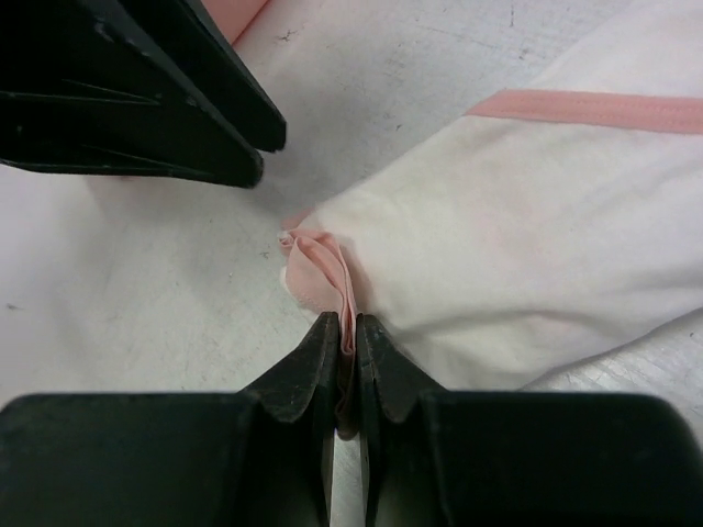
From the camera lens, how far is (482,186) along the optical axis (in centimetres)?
14.0

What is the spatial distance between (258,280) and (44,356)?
165mm

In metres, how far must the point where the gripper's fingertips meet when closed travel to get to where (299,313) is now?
0.031

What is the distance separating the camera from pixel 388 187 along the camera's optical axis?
0.526ft

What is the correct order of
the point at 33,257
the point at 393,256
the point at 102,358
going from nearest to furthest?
the point at 393,256 → the point at 102,358 → the point at 33,257

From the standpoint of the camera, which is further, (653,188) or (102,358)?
(102,358)

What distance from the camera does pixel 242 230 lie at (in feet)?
0.682

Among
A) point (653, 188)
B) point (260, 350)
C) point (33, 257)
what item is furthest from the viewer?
point (33, 257)

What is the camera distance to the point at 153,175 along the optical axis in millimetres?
143

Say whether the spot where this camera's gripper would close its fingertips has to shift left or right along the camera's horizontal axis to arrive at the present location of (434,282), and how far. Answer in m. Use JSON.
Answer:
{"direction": "right", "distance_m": 0.029}

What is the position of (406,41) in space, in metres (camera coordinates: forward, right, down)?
(0.195, 0.026, -0.100)

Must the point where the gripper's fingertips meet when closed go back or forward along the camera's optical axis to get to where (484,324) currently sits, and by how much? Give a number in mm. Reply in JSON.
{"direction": "back", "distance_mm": 24}

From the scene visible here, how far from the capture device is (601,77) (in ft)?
0.453

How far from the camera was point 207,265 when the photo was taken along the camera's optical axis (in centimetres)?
21.2

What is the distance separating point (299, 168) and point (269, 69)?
2.96 inches

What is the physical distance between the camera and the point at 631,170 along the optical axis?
11.7cm

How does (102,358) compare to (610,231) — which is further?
(102,358)

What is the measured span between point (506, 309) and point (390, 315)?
37 mm

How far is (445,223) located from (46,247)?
11.46 inches

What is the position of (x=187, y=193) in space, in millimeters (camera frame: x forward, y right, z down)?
(239, -90, -38)

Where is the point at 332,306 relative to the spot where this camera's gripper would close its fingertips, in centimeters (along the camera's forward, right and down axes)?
(0.4, -0.3, -0.3)

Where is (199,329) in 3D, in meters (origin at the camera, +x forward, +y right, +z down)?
(0.200, -0.069, 0.032)

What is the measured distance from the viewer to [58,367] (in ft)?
0.809

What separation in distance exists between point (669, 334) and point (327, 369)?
9.2 cm

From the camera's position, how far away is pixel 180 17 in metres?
0.137

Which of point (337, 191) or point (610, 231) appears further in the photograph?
point (337, 191)

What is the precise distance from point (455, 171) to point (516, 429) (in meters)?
0.125
